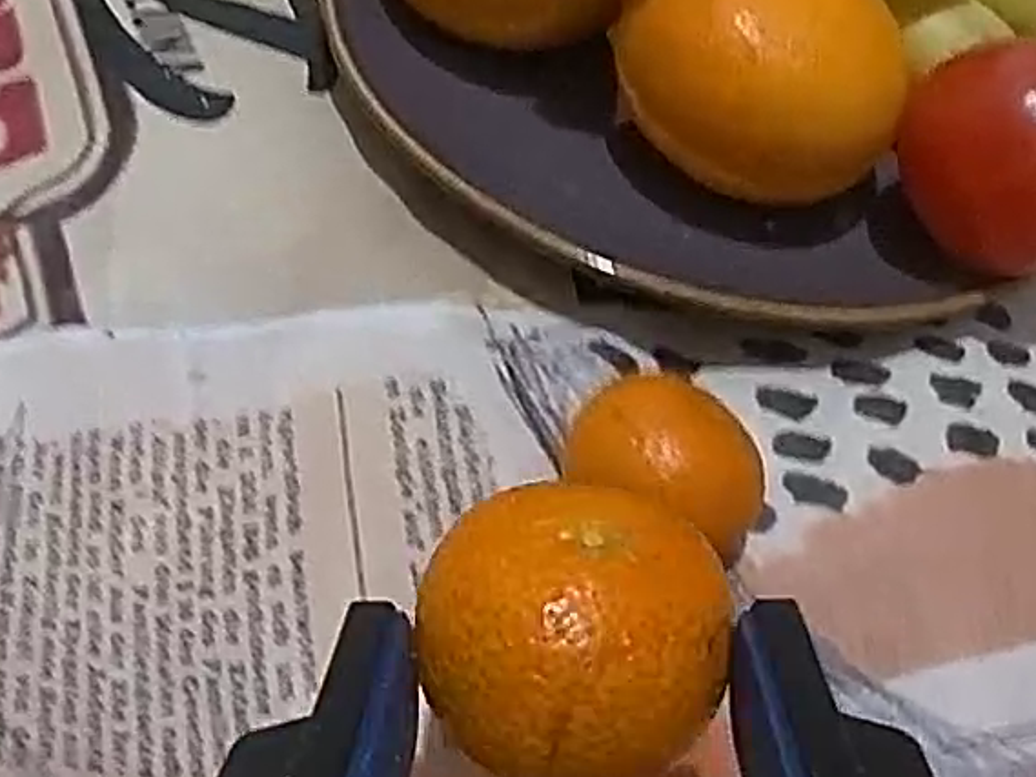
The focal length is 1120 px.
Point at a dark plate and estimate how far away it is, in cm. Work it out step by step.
Position in the image: (521, 141)
Opposite edges: (325, 17), (943, 316)
Apparent span = sqrt((943 - 325)^2 + (316 - 17)^2) = 687 px
Physical span: about 14.4 cm
Distance = focal length * physical span / apparent span = 1120 * 14.4 / 687 = 23.5 cm
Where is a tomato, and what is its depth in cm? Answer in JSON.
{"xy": [1016, 148], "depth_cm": 20.2}
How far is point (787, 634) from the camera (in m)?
0.107
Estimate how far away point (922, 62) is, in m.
0.242
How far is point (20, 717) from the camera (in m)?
0.150
